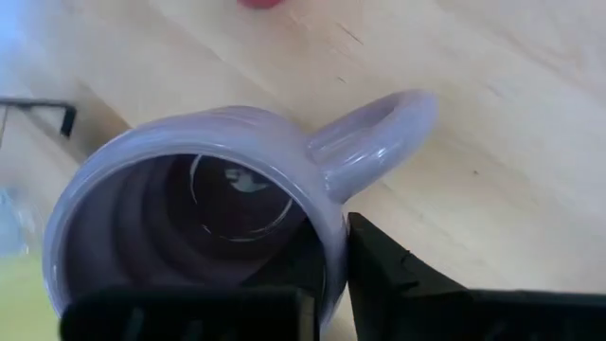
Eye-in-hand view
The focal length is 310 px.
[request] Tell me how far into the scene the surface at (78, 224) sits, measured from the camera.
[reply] 3.7 inches
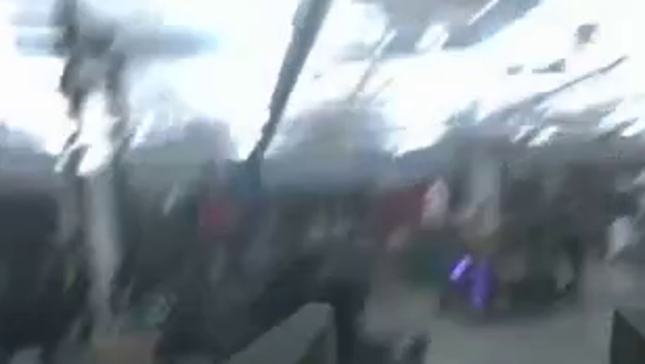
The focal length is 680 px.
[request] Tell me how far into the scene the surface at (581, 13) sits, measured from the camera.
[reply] 165.7 inches
